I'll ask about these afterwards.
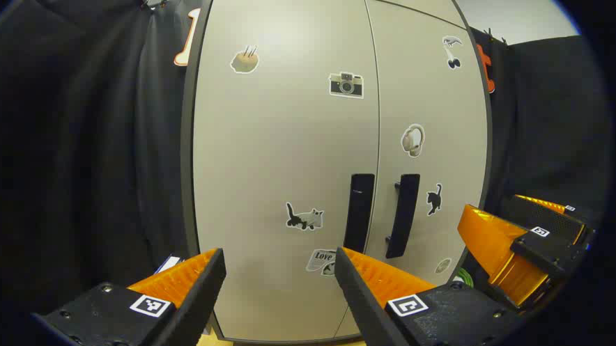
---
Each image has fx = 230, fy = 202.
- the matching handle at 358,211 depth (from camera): 26.4 cm.
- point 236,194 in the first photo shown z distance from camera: 27.2 cm.
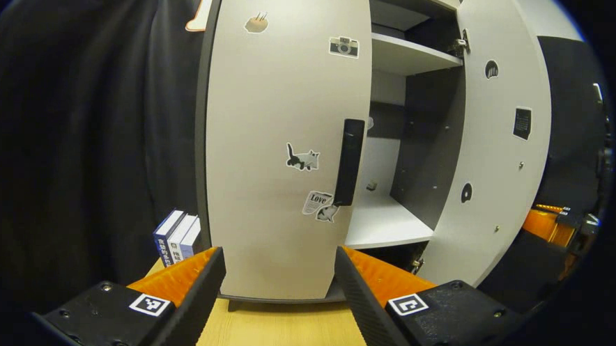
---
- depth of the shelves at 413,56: 38.4 cm.
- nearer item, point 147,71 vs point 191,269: Point 191,269.
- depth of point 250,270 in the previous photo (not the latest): 29.6 cm.
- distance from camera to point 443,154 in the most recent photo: 46.2 cm.
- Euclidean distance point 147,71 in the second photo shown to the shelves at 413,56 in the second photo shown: 85.7 cm.
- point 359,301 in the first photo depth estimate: 9.2 cm.
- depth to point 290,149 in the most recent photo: 32.4 cm.
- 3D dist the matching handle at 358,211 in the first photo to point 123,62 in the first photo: 84.8 cm.
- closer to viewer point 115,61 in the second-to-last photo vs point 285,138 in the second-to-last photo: Point 285,138 in the second-to-last photo.
